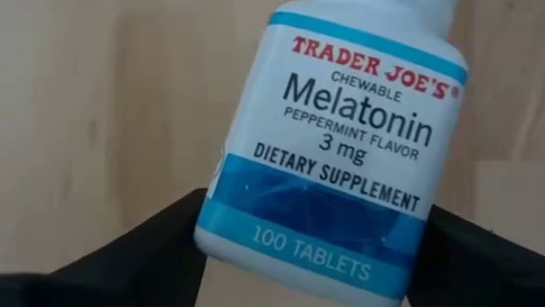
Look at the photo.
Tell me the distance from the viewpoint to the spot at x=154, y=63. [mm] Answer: 143mm.
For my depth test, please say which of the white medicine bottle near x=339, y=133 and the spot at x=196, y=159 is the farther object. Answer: The spot at x=196, y=159.
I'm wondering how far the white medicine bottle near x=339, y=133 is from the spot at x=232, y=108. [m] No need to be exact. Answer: 0.08m.
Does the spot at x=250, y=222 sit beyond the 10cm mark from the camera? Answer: No.
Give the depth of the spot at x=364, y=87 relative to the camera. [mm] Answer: 76mm.
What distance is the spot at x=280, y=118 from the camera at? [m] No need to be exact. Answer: 0.08m.
